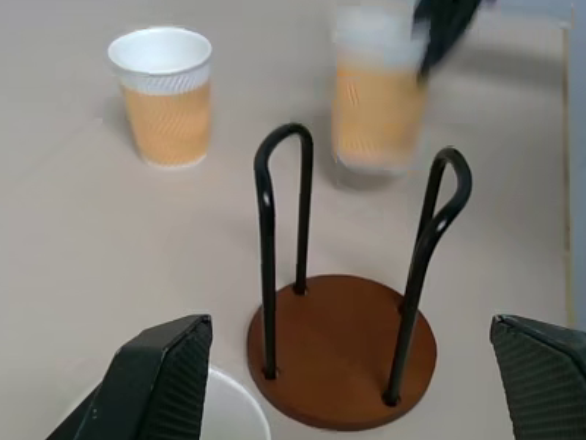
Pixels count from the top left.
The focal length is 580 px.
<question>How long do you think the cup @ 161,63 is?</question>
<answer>3.9 inches</answer>
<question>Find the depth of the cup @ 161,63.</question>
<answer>16.5 inches</answer>
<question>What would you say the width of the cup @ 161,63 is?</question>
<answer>2.5 inches</answer>
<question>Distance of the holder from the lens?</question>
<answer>12.0 inches</answer>
